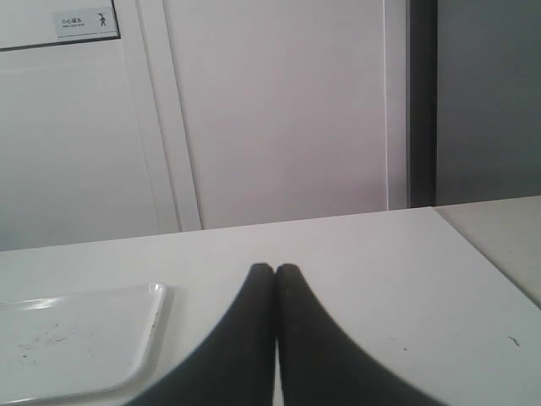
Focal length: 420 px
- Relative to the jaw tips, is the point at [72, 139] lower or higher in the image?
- The point at [72, 139] is higher in the image.
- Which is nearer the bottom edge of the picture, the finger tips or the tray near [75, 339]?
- The tray near [75, 339] is nearer the bottom of the picture than the finger tips.
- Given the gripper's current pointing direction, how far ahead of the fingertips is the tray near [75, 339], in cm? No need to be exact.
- 28 centimetres from the fingertips.
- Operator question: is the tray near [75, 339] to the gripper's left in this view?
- yes
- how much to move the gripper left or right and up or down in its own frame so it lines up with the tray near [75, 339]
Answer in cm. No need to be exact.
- Go 21 centimetres to the left and 25 centimetres down.
